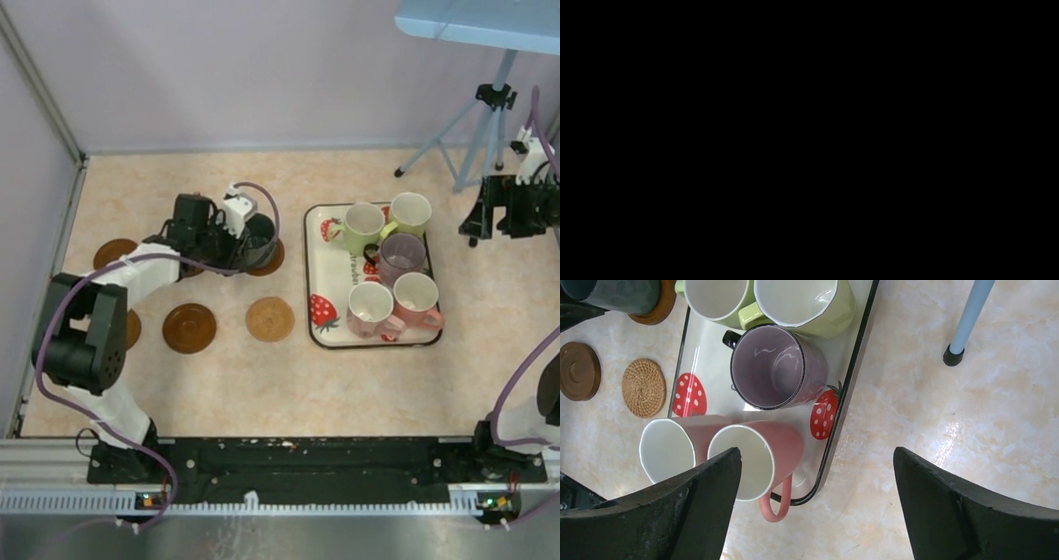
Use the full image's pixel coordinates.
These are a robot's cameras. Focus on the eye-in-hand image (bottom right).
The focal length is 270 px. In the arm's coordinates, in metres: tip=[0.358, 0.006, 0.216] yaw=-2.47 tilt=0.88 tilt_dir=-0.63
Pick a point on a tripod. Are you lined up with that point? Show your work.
Tripod: pixel (971, 315)
Going straight down, the gripper lands at: (868, 427)
Offset right in the image ≈ 0.097 m
Offset up in the image ≈ 0.102 m
Image right, in the arm's axes = (cos(yaw), sin(yaw)) = (cos(-2.47), sin(-2.47)) = (-0.783, -0.622)
Image up, in the arm's axes = (-sin(yaw), cos(yaw)) = (0.622, -0.783)
Move = offset right × image right + offset up × image up = 0.097 × (-0.783, -0.622) + 0.102 × (0.622, -0.783) = (-0.013, -0.140) m
Target = tip + move = (0.358, 0.006) + (-0.013, -0.140) = (0.345, -0.134) m
Distance to move = √((-0.013)² + (-0.140)²) = 0.141 m
Lined up (within 0.02 m)? 0.141 ≥ 0.02, so no
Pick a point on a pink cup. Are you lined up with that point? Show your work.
Pink cup: pixel (759, 458)
Going straight down, the gripper lands at: (868, 427)
Offset right in the image ≈ -0.110 m
Offset up in the image ≈ -0.033 m
Image right, in the arm's axes = (cos(yaw), sin(yaw)) = (cos(-2.47), sin(-2.47)) = (-0.783, -0.622)
Image up, in the arm's axes = (-sin(yaw), cos(yaw)) = (0.622, -0.783)
Move = offset right × image right + offset up × image up = -0.110 × (-0.783, -0.622) + (-0.033) × (0.622, -0.783) = (0.066, 0.094) m
Target = tip + move = (0.358, 0.006) + (0.066, 0.094) = (0.424, 0.100) m
Distance to move = √(0.066² + 0.094²) = 0.115 m
Lined up (within 0.02 m)? 0.115 ≥ 0.02, so no
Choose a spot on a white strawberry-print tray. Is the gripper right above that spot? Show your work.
White strawberry-print tray: pixel (700, 358)
Going straight down, the gripper lands at: (868, 427)
Offset right in the image ≈ -0.257 m
Offset up in the image ≈ 0.099 m
Image right, in the arm's axes = (cos(yaw), sin(yaw)) = (cos(-2.47), sin(-2.47)) = (-0.783, -0.622)
Image up, in the arm's axes = (-sin(yaw), cos(yaw)) = (0.622, -0.783)
Move = offset right × image right + offset up × image up = -0.257 × (-0.783, -0.622) + 0.099 × (0.622, -0.783) = (0.263, 0.082) m
Target = tip + move = (0.358, 0.006) + (0.263, 0.082) = (0.621, 0.088) m
Distance to move = √(0.263² + 0.082²) = 0.275 m
Lined up (within 0.02 m)? 0.275 ≥ 0.02, so no
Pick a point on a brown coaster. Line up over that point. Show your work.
Brown coaster: pixel (664, 298)
Going straight down, the gripper lands at: (868, 427)
Offset right in the image ≈ -0.315 m
Offset up in the image ≈ 0.193 m
Image right, in the arm's axes = (cos(yaw), sin(yaw)) = (cos(-2.47), sin(-2.47)) = (-0.783, -0.622)
Image up, in the arm's axes = (-sin(yaw), cos(yaw)) = (0.622, -0.783)
Move = offset right × image right + offset up × image up = -0.315 × (-0.783, -0.622) + 0.193 × (0.622, -0.783) = (0.367, 0.045) m
Target = tip + move = (0.358, 0.006) + (0.367, 0.045) = (0.725, 0.051) m
Distance to move = √(0.367² + 0.045²) = 0.370 m
Lined up already (within 0.02 m)? 0.370 ≥ 0.02, so no
